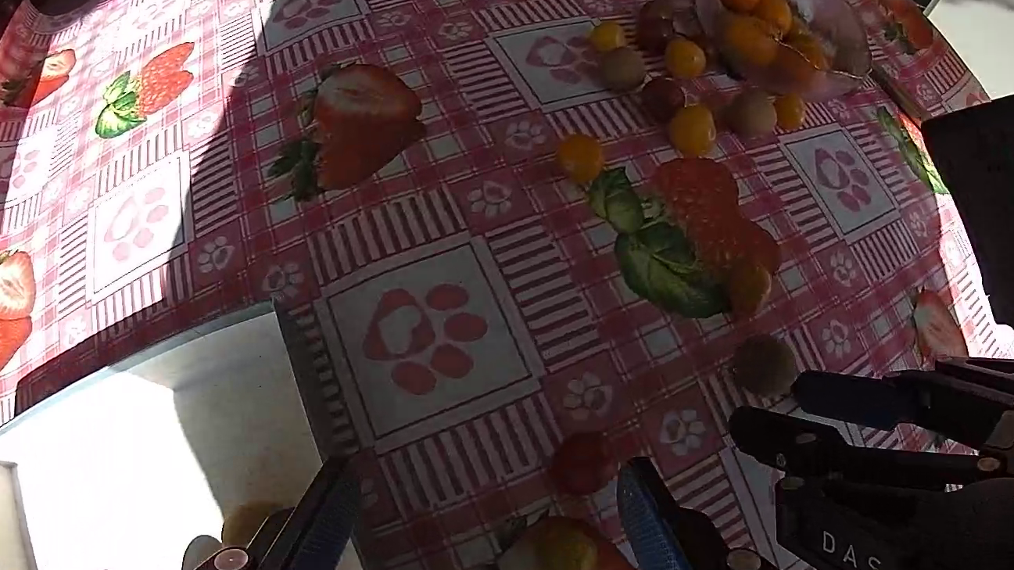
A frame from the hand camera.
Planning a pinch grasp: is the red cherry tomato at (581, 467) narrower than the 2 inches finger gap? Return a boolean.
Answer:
True
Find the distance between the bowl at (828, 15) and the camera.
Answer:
Somewhere near 8.7 inches.
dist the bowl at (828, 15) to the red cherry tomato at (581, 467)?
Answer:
Around 13.8 inches.
